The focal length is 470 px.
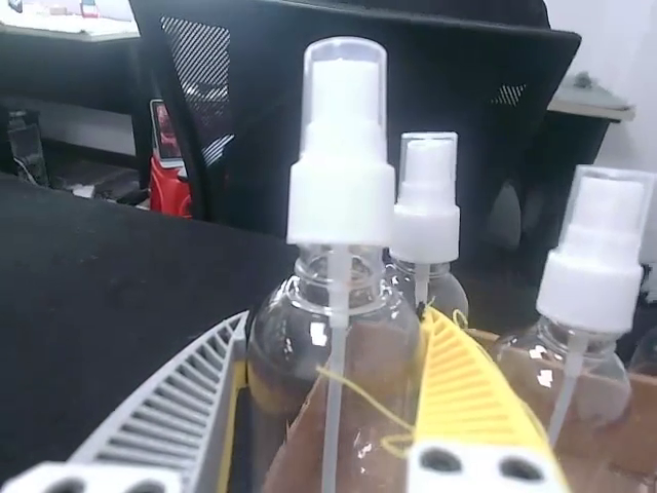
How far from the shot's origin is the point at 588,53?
140.4 centimetres

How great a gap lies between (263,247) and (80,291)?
133 mm

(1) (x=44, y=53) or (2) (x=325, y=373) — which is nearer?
(2) (x=325, y=373)

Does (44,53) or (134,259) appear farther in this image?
(44,53)

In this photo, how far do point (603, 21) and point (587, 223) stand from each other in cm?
158.3

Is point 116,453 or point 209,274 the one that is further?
point 209,274

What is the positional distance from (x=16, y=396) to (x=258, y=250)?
0.187m

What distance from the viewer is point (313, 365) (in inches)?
4.05

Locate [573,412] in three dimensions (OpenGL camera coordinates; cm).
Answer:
(7.2, -4.8, -13.1)

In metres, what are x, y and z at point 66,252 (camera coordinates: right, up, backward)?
(-0.181, -0.009, -0.339)

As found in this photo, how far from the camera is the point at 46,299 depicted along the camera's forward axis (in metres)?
0.290

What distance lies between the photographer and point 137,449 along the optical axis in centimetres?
8.0

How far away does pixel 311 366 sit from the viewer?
10.3 centimetres

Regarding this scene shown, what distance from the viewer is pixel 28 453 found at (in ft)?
0.654

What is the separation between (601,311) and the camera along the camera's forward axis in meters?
0.120

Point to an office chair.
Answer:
[262,92]

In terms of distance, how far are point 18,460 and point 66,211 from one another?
0.244 meters

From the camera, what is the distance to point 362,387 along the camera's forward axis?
0.341 feet
